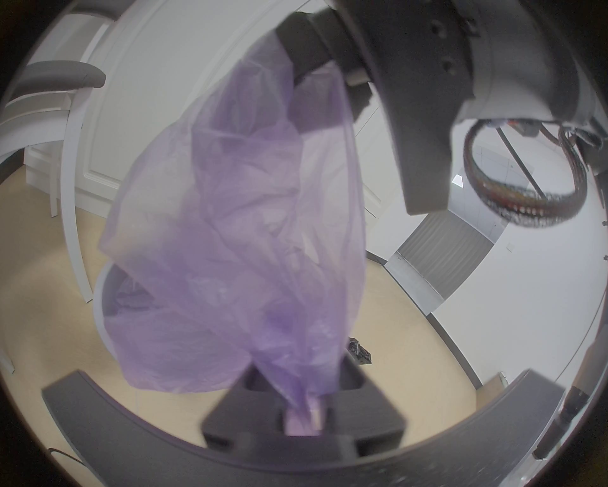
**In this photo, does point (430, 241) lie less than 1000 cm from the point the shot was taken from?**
Yes.

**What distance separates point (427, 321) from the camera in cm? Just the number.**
151.5

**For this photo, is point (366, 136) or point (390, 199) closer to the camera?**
point (366, 136)

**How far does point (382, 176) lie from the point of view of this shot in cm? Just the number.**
63.0

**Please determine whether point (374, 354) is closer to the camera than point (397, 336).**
Yes.

